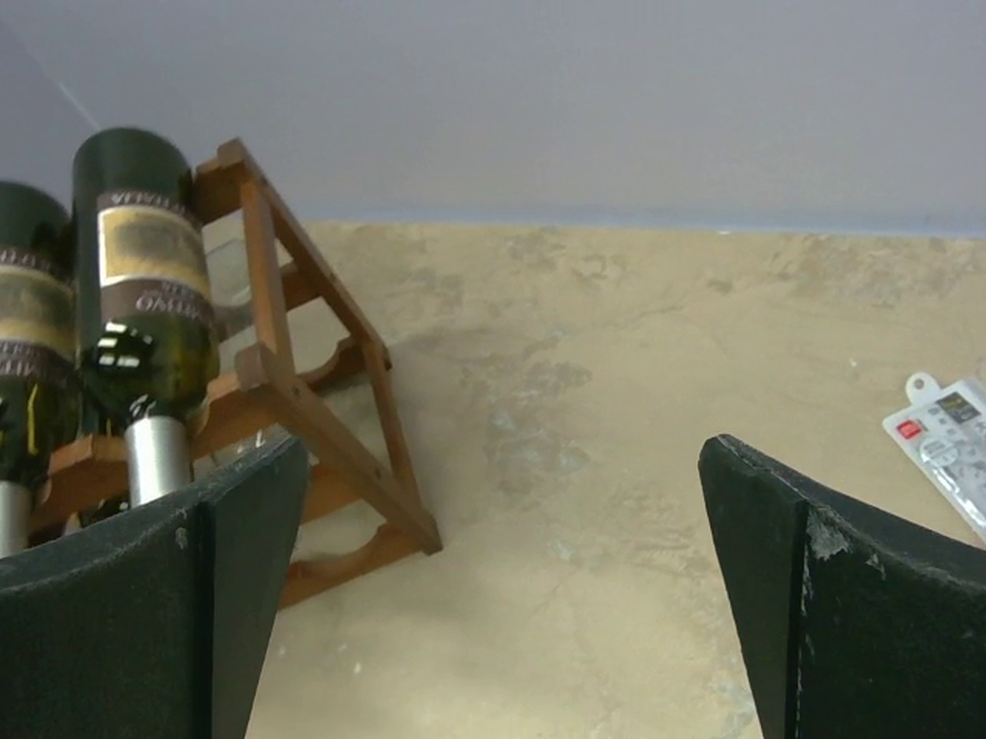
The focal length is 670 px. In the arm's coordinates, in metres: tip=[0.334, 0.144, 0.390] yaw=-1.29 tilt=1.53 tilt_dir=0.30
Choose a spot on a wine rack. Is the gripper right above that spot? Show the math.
Wine rack: pixel (264, 396)
Going straight down, the gripper lands at: (660, 723)
Gap right in the picture ≈ -0.165 m
Gap up in the picture ≈ 0.122 m
Picture right, in the arm's axes = (cos(yaw), sin(yaw)) = (cos(-1.29), sin(-1.29)) = (0.277, -0.961)
Picture up, in the arm's axes = (-sin(yaw), cos(yaw)) = (0.961, 0.277)
Move = gap right * picture right + gap up * picture up = -0.165 * (0.277, -0.961) + 0.122 * (0.961, 0.277) = (0.072, 0.192) m
Target = tip + move = (0.334, 0.144) + (0.072, 0.192) = (0.406, 0.336) m
Distance to move = sqrt(0.072^2 + 0.192^2) = 0.205 m
Lined up (within 0.02 m)? 0.205 >= 0.02, so no
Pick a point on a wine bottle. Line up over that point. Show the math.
Wine bottle: pixel (150, 362)
Going straight down, the gripper lands at: (660, 723)
Gap right in the picture ≈ -0.222 m
Gap up in the picture ≈ 0.139 m
Picture right, in the arm's axes = (cos(yaw), sin(yaw)) = (cos(-1.29), sin(-1.29)) = (0.277, -0.961)
Picture up, in the arm's axes = (-sin(yaw), cos(yaw)) = (0.961, 0.277)
Move = gap right * picture right + gap up * picture up = -0.222 * (0.277, -0.961) + 0.139 * (0.961, 0.277) = (0.072, 0.252) m
Target = tip + move = (0.334, 0.144) + (0.072, 0.252) = (0.406, 0.396) m
Distance to move = sqrt(0.072^2 + 0.252^2) = 0.262 m
Lined up already (within 0.02 m)? 0.262 >= 0.02, so no
